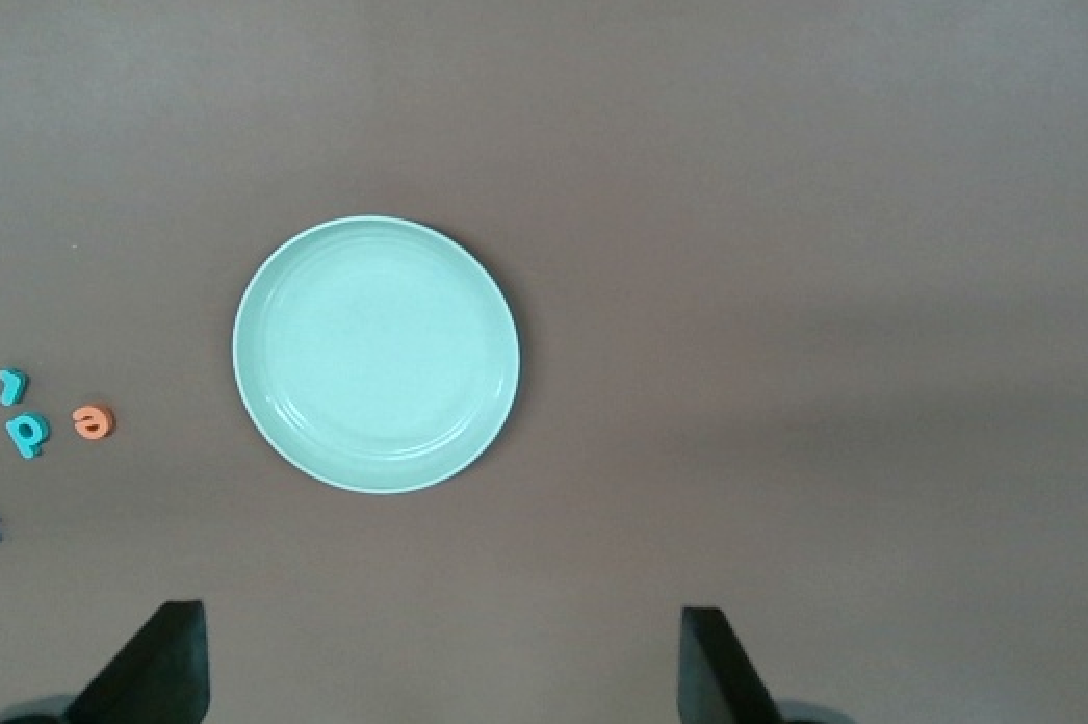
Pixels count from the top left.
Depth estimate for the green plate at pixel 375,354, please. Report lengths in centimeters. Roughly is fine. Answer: roughly 58 centimeters
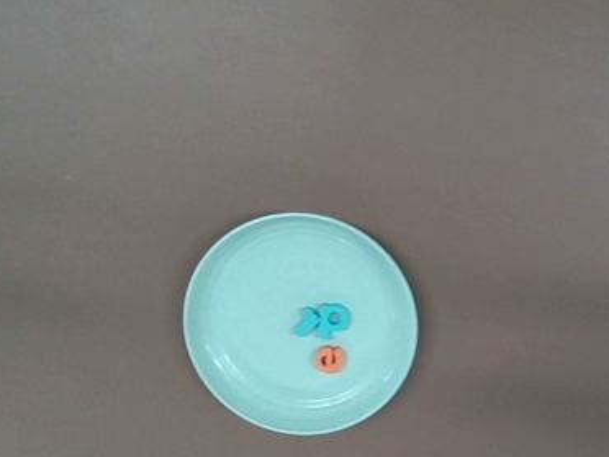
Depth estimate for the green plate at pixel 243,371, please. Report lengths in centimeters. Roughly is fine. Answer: roughly 57 centimeters
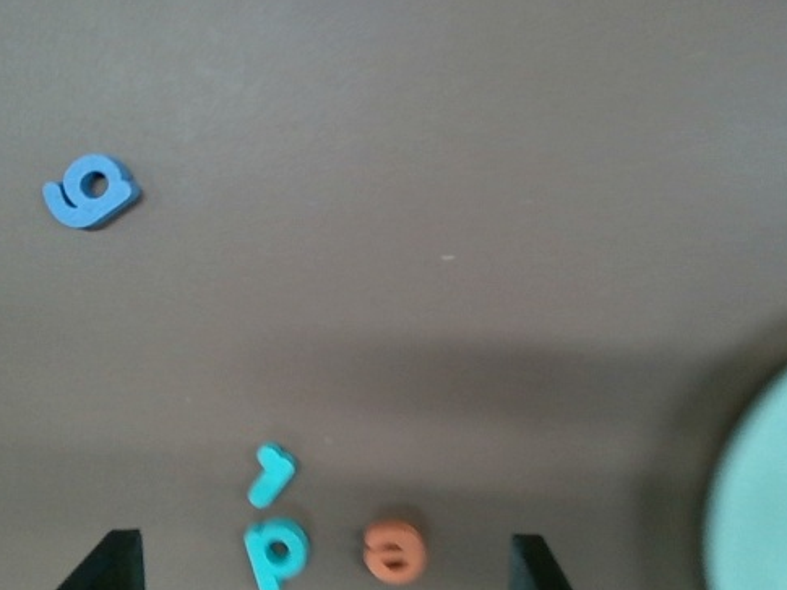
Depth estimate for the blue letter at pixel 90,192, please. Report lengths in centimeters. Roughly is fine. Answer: roughly 25 centimeters
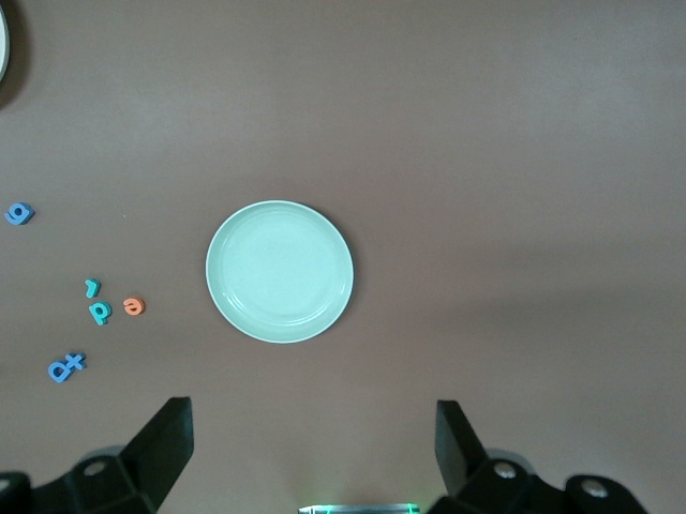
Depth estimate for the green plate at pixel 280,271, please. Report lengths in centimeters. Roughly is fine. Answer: roughly 58 centimeters
